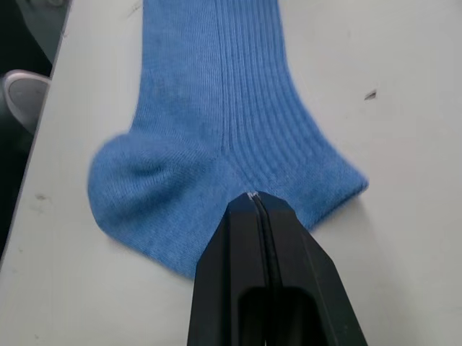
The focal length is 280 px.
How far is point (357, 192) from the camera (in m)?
0.10
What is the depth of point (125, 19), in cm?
18.1
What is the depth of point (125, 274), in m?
0.10
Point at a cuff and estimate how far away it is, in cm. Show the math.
Location: (317, 180)
Edges: (303, 164), (334, 209)
Apparent size = √((334 − 303)² + (209 − 164)²) = 55 px
True size ≈ 2.1 cm
Depth = focal length × true size ÷ apparent size = 280 × 2.1 ÷ 55 = 10.7 cm
